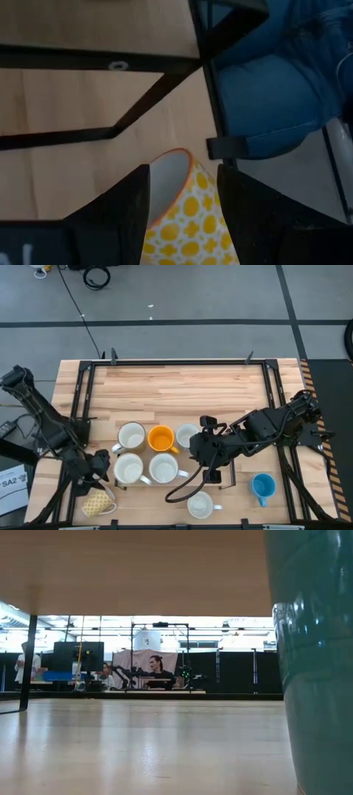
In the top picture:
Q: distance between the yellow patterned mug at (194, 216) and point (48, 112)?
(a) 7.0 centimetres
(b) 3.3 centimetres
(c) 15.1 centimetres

c

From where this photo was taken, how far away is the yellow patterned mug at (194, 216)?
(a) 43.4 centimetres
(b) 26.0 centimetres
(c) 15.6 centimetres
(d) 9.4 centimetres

c

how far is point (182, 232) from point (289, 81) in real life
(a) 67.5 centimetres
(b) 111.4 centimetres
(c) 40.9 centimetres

c

